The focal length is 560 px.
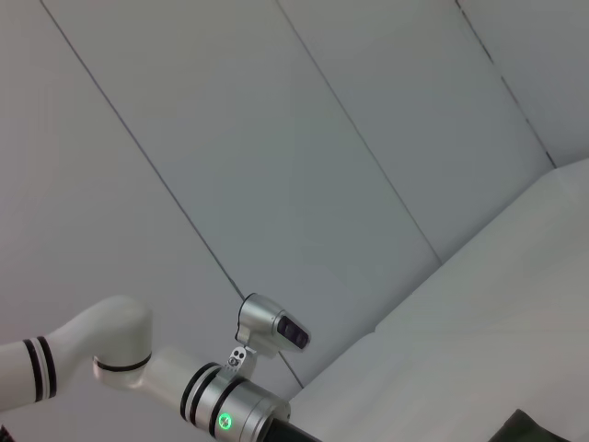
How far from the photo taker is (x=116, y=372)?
53.2 centimetres

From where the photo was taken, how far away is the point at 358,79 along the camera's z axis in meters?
1.131

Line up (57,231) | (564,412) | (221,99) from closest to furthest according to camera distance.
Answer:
(564,412), (57,231), (221,99)

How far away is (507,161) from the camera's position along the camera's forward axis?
123.3 cm

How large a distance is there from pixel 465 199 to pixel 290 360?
1.663 ft

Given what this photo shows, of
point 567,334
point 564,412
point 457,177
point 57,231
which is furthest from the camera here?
point 457,177

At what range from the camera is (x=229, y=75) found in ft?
3.377

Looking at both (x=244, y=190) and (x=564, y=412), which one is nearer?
(x=564, y=412)

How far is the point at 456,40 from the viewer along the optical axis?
48.56 inches

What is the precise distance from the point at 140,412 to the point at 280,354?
24.6 centimetres

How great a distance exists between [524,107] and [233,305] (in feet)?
2.584

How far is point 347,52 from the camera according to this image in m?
1.130

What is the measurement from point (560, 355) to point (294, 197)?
56.5 cm

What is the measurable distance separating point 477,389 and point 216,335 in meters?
0.467

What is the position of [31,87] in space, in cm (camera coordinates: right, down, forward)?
(-42.8, -21.6, 89.9)

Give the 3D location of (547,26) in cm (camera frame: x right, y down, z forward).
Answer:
(48.3, -38.4, 110.0)

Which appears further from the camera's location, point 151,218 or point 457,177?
point 457,177

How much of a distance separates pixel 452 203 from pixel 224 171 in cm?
48.6

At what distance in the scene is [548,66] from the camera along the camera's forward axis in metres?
1.148

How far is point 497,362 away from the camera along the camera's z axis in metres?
0.650

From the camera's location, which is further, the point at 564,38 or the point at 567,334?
the point at 564,38

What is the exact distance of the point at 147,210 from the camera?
3.086 ft

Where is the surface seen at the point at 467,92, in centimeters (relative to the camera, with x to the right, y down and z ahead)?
(36.4, -28.4, 122.3)
